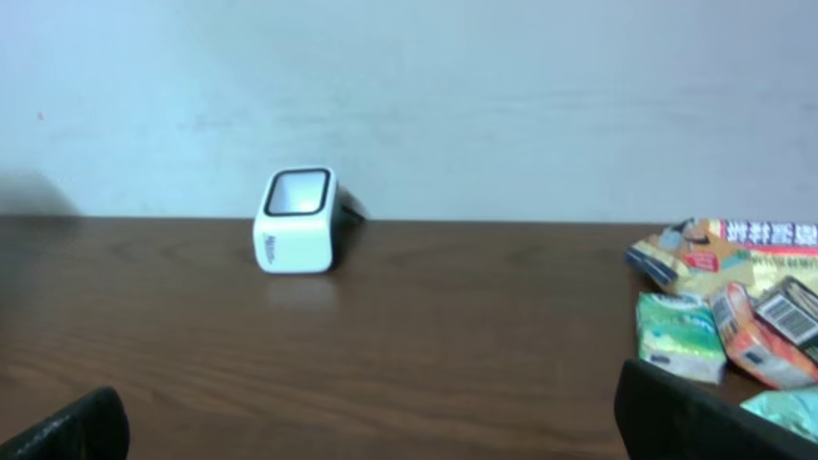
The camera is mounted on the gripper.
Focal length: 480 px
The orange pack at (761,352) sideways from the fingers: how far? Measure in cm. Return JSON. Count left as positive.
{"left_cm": -27.6}
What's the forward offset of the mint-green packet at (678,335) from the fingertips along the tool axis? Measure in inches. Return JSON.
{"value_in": 8.9}
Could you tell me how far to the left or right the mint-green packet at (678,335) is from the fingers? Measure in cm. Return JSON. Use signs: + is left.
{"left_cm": -23.9}
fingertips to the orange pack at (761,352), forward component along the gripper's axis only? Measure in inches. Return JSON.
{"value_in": 7.7}
